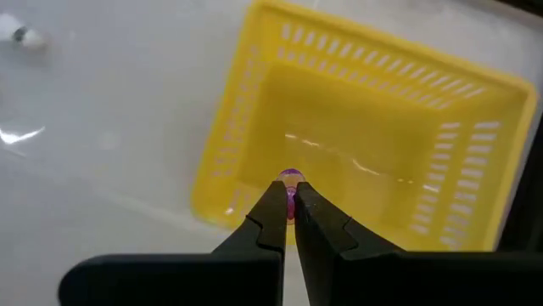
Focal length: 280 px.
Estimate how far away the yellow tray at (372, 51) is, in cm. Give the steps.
Real size ≈ 15.5 cm
Edge pixels: (220, 103), (510, 189)
Apparent size = sqrt((510 - 220)^2 + (189 - 103)^2) = 302 px
Distance = focal length * real size / apparent size = 280 * 15.5 / 302 = 14.4 cm
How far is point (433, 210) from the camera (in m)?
0.18
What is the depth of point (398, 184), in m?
0.19
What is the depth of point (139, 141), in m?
0.19
